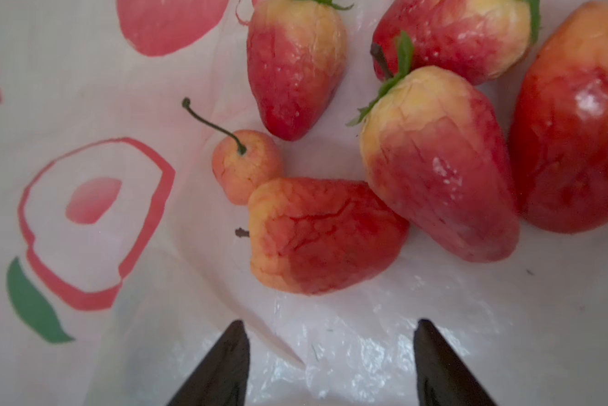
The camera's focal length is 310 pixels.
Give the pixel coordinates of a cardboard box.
Cardboard box not found.
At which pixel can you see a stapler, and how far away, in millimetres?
Can't see any stapler.
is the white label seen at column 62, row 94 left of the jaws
White label not found.
